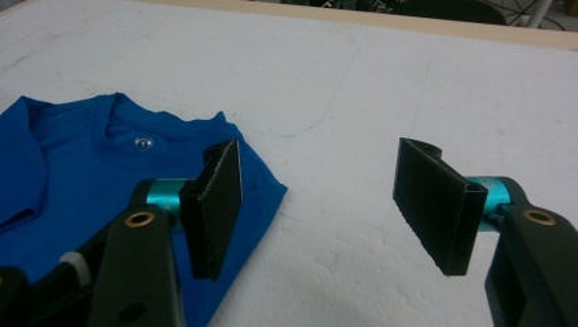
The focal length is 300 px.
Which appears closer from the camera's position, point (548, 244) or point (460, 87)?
point (548, 244)

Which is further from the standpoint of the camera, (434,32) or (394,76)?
(434,32)

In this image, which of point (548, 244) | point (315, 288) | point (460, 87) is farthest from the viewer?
point (460, 87)

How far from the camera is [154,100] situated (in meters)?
0.290

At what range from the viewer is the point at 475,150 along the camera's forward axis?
215 millimetres

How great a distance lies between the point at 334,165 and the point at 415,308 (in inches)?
4.08

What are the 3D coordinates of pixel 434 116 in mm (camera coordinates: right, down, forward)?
(120, -39, 241)

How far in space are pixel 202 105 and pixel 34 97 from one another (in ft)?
0.652

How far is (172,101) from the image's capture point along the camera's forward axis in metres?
0.286

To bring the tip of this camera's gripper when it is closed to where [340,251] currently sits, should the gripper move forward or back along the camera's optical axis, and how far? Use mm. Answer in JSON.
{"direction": "forward", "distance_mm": 63}

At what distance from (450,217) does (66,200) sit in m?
0.242

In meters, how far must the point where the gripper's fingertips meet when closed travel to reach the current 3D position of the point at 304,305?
0.082

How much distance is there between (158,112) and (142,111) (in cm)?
2.0

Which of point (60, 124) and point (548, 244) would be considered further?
point (60, 124)

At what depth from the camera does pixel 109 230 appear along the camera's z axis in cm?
6.6

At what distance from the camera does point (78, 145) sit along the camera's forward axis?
248mm

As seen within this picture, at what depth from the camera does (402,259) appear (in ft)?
0.552

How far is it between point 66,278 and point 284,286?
0.121m

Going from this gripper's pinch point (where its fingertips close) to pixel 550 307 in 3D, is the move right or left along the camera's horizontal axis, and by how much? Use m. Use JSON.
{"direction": "right", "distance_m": 0.035}

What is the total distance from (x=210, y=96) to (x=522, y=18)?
181.6 centimetres

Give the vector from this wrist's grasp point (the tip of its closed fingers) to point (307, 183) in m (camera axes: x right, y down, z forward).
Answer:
(0.005, 0.005, 0.097)

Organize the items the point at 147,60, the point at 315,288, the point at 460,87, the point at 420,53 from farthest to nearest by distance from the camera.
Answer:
the point at 147,60, the point at 420,53, the point at 460,87, the point at 315,288

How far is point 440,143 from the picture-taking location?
8.71 inches

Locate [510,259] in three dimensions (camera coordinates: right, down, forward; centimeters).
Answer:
(4.9, 2.1, 6.5)

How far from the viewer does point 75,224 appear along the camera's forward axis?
196mm

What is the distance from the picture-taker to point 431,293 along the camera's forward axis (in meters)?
0.155

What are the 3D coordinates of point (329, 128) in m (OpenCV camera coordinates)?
(0.034, -0.029, 0.243)
